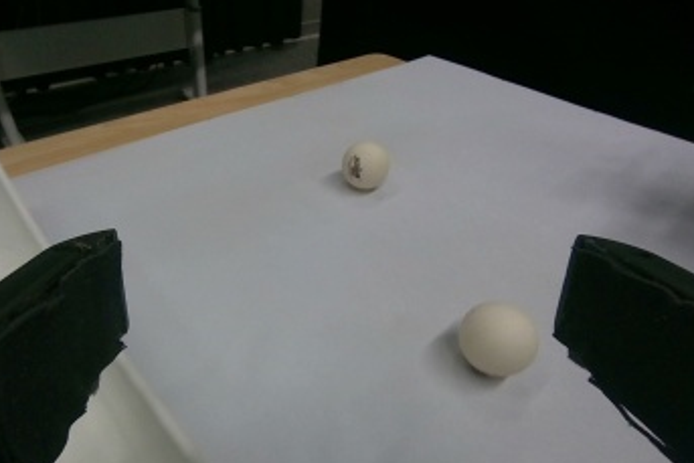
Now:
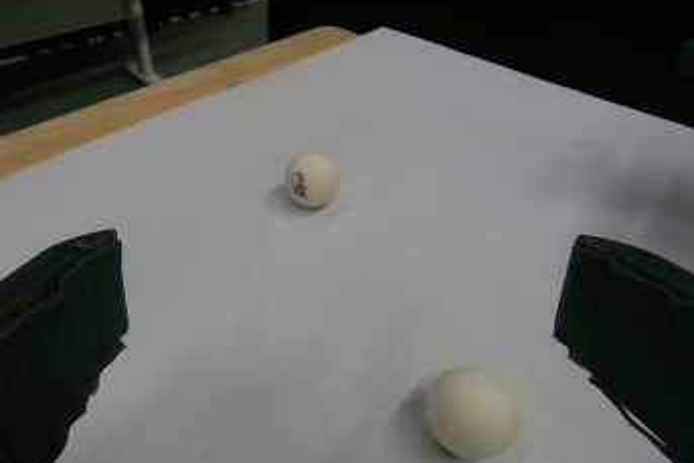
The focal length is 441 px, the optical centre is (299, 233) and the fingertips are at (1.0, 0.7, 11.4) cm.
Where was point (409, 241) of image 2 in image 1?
[448, 222]
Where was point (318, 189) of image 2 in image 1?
[371, 172]
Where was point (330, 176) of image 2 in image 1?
[382, 162]
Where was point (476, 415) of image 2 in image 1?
[500, 333]
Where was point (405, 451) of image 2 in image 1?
[439, 371]
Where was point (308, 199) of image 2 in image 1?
[362, 180]
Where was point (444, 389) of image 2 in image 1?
[472, 317]
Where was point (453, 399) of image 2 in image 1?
[480, 324]
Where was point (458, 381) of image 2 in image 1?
[484, 311]
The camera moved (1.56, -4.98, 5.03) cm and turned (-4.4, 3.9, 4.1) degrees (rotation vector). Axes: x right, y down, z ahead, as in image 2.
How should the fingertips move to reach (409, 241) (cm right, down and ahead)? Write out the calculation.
In image 1: (448, 222)
Lens distortion: small
Without the rotation = (448, 222) rotated by (4.4, -3.9, -4.1) degrees = (414, 179)
Shift in y = 179 - 241 = -62 px
Pixels from centre = 179 - 233 = -54 px
Depth = (focal length * move down - pixels from centre * move ahead) / shift = (441 * (-4.98) - (-54) * 5.03) / (-62) = (-2196.18 - (-271.62)) / (-62) = -1924.56 / (-62) = 31.0 cm
Right of the camera = (x - centre x) * depth / focal length = (409 - 299) * 31.0 / 441 = 7.7 cm
Down from the camera = (y - centre y) * depth / focal length = (241 - 233) * 31.0 / 441 = 0.6 cm
From the fingertips = (right, down, depth) - fingertips = (7.7, 0.6, 31.0) - (1.0, 0.7, 11.4) = (6.7, -0.1, 19.6) cm
Between the fingers? no
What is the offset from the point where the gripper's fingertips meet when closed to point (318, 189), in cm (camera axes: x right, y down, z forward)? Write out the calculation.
In image 1: (371, 172)
Lens distortion: small
Without the rotation = (371, 172) rotated by (4.4, -3.9, -4.1) degrees = (336, 134)
Shift in y = 134 - 189 = -55 px
Pixels from centre = 134 - 233 = -99 px
Depth = (focal length * move down - pixels from centre * move ahead) / shift = (441 * (-4.98) - (-99) * 5.03) / (-55) = (-2196.18 - (-497.97)) / (-55) = -1698.21 / (-55) = 30.9 cm
Right of the camera = (x - centre x) * depth / focal length = (318 - 299) * 30.9 / 441 = 1.3 cm
Down from the camera = (y - centre y) * depth / focal length = (189 - 233) * 30.9 / 441 = -3.1 cm
From the fingertips = (right, down, depth) - fingertips = (1.3, -3.1, 30.9) - (1.0, 0.7, 11.4) = (0.3, -3.8, 19.5) cm
Between the fingers? no
